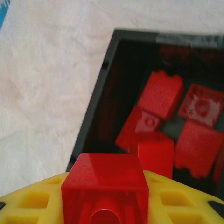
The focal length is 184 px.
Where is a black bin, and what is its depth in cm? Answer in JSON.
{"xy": [95, 107], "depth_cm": 16.1}
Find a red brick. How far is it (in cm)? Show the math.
Location: (105, 179)
Endpoints: (61, 188), (148, 188)
Span in the image = 148 - 61 = 87 px
Physical span ≈ 3.0 cm
Distance from the camera = focal length × physical span / span in the image = 184 × 3.0 / 87 = 6.3 cm
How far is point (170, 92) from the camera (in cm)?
17.5
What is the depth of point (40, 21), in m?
0.35
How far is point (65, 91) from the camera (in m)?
0.29
